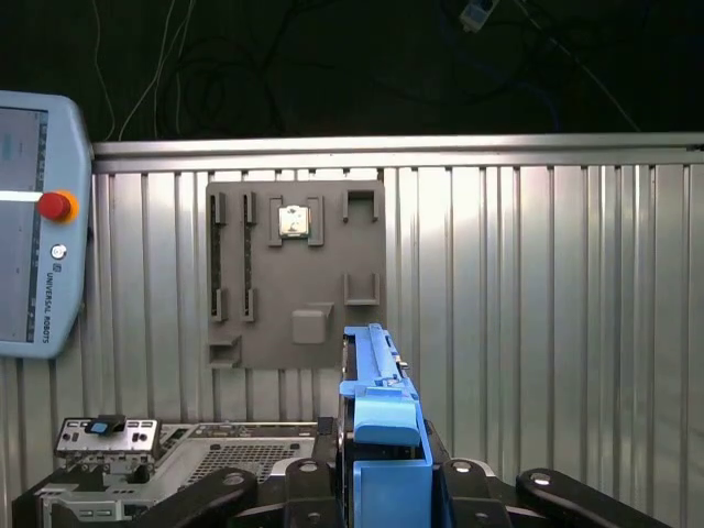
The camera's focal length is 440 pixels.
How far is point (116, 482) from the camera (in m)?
0.378
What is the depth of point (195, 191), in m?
0.509
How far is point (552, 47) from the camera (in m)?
1.317
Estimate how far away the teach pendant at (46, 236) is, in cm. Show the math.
True size ≈ 29.2 cm
Edges: (46, 95), (46, 358)
Apparent size = 358 - 95 = 263 px
Depth = focal length * true size / apparent size = 440 * 29.2 / 263 = 48.9 cm
